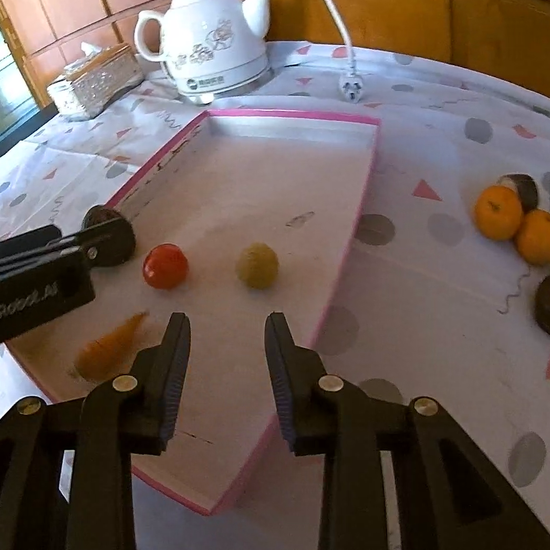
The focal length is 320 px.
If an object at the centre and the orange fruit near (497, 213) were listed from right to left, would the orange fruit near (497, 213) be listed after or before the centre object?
before

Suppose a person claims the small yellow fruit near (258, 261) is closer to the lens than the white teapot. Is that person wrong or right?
right

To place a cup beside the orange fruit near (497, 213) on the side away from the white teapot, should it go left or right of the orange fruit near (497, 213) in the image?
right

